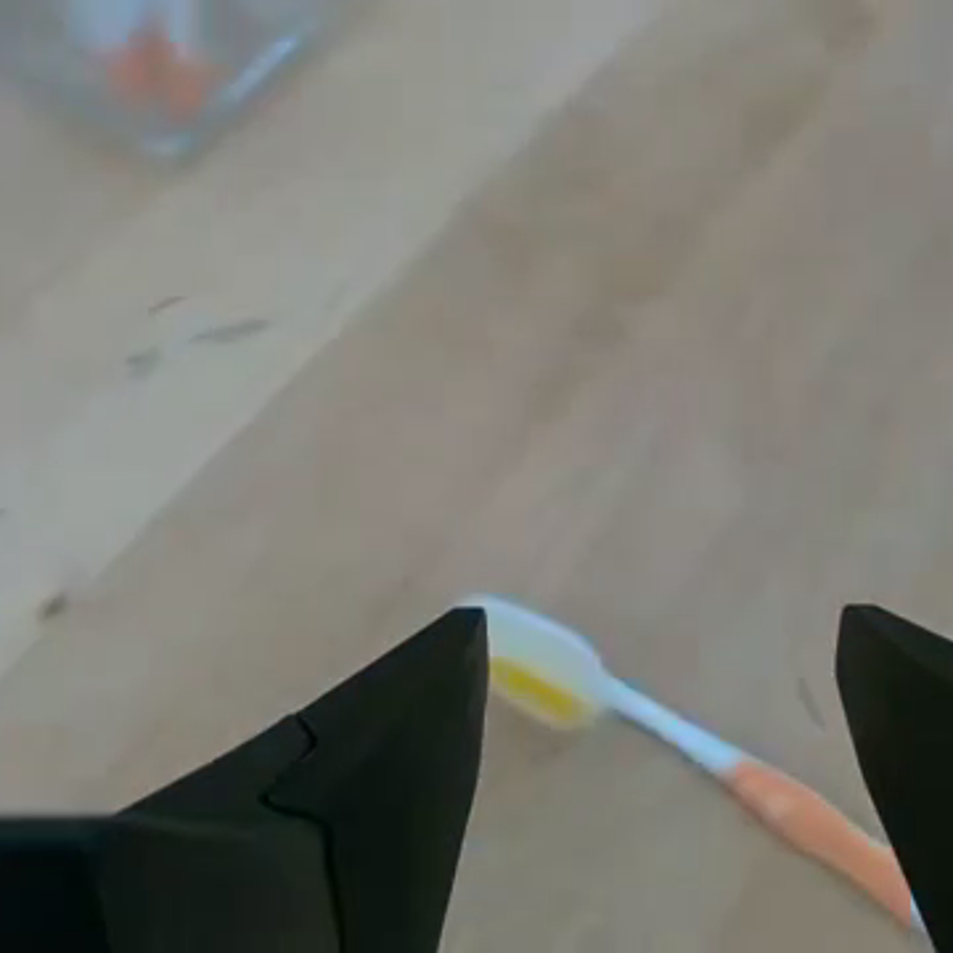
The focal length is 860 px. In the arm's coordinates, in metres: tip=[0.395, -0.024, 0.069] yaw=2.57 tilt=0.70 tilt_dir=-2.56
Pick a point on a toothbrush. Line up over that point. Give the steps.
Toothbrush: pixel (551, 676)
Going straight down, the gripper lands at: (513, 672)
Error right in the image ≈ 0.008 m
Error up in the image ≈ -0.001 m
Image right, in the arm's axes = (cos(yaw), sin(yaw)) = (cos(2.57), sin(2.57)) = (-0.841, 0.541)
Image up, in the arm's axes = (-sin(yaw), cos(yaw)) = (-0.541, -0.841)
Move = error right × image right + error up × image up = 0.008 × (-0.841, 0.541) + (-0.001) × (-0.541, -0.841) = (-0.006, 0.005) m
Goal = tip + move = (0.395, -0.024) + (-0.006, 0.005) = (0.389, -0.019) m
Distance to move = √((-0.006)² + 0.005²) = 0.008 m
Already lined up (within 0.02 m)? 0.008 < 0.02, so yes
